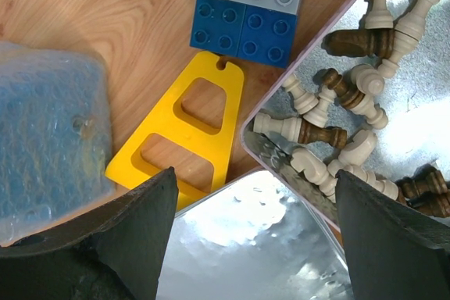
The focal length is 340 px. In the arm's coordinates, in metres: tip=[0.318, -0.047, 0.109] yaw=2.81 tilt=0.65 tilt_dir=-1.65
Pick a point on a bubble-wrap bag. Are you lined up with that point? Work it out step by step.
Bubble-wrap bag: pixel (7, 126)
Where the gripper would land if it went straight down: (278, 131)
Gap right in the image ≈ -0.133 m
Gap up in the image ≈ 0.014 m
Image right, in the arm's axes = (cos(yaw), sin(yaw)) = (cos(2.81), sin(2.81)) = (-0.946, 0.326)
Image up, in the arm's axes = (-sin(yaw), cos(yaw)) = (-0.326, -0.946)
Move = gap right × image right + gap up × image up = -0.133 × (-0.946, 0.326) + 0.014 × (-0.326, -0.946) = (0.121, -0.057) m
Goal = tip + move = (0.318, -0.047) + (0.121, -0.057) = (0.439, -0.104) m
Distance to move = √(0.121² + (-0.057)²) = 0.134 m
Lined up (within 0.02 m)? 0.134 ≥ 0.02, so no
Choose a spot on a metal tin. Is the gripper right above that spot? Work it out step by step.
Metal tin: pixel (423, 110)
Where the gripper would land if it went straight down: (278, 131)
Gap right in the image ≈ 0.093 m
Gap up in the image ≈ 0.017 m
Image right, in the arm's axes = (cos(yaw), sin(yaw)) = (cos(2.81), sin(2.81)) = (-0.946, 0.326)
Image up, in the arm's axes = (-sin(yaw), cos(yaw)) = (-0.326, -0.946)
Move = gap right × image right + gap up × image up = 0.093 × (-0.946, 0.326) + 0.017 × (-0.326, -0.946) = (-0.094, 0.014) m
Goal = tip + move = (0.318, -0.047) + (-0.094, 0.014) = (0.224, -0.033) m
Distance to move = √((-0.094)² + 0.014²) = 0.095 m
Lined up (within 0.02 m)? 0.095 ≥ 0.02, so no
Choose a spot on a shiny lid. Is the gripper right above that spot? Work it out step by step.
Shiny lid: pixel (258, 251)
Where the gripper would land if it went straight down: (278, 131)
Gap right in the image ≈ -0.013 m
Gap up in the image ≈ -0.100 m
Image right, in the arm's axes = (cos(yaw), sin(yaw)) = (cos(2.81), sin(2.81)) = (-0.946, 0.326)
Image up, in the arm's axes = (-sin(yaw), cos(yaw)) = (-0.326, -0.946)
Move = gap right × image right + gap up × image up = -0.013 × (-0.946, 0.326) + (-0.100) × (-0.326, -0.946) = (0.045, 0.090) m
Goal = tip + move = (0.318, -0.047) + (0.045, 0.090) = (0.363, 0.043) m
Distance to move = √(0.045² + 0.090²) = 0.101 m
Lined up (within 0.02 m)? 0.101 ≥ 0.02, so no
